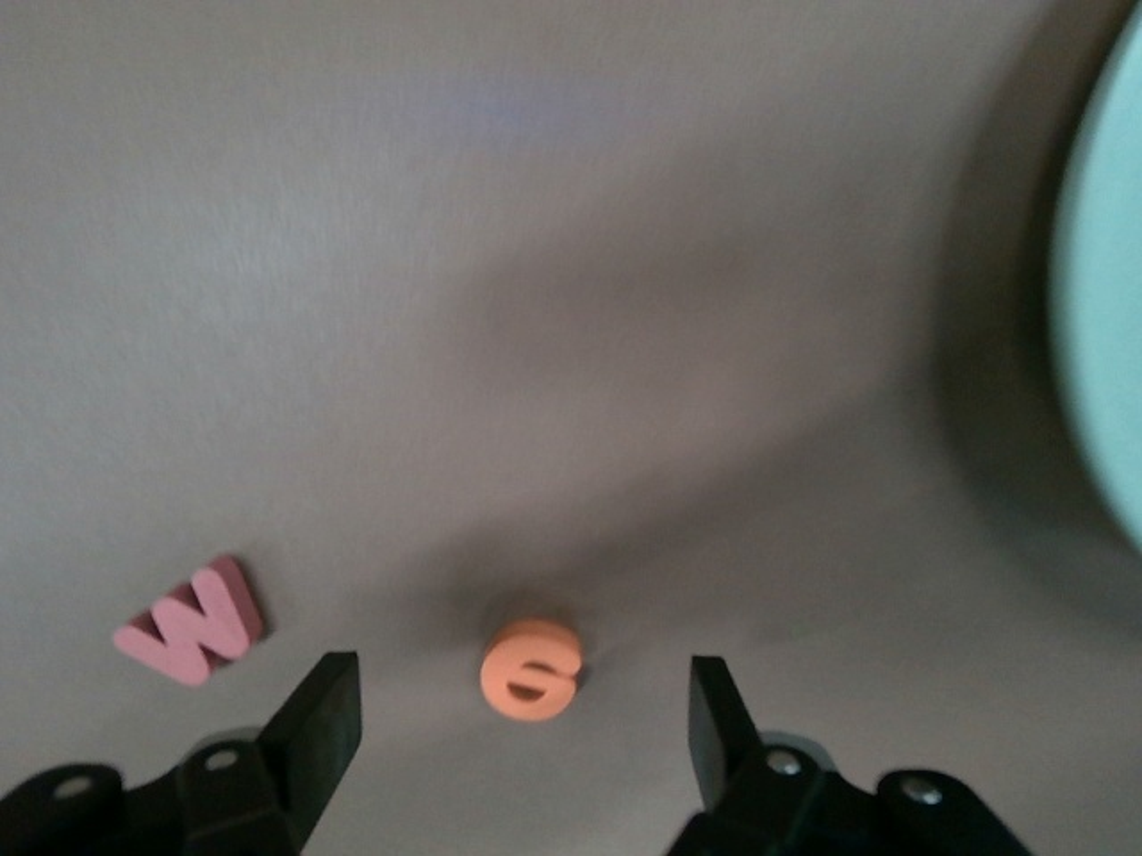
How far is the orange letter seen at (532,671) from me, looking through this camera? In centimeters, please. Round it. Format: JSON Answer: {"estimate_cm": 18}
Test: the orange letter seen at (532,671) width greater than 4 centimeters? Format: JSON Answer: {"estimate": false}
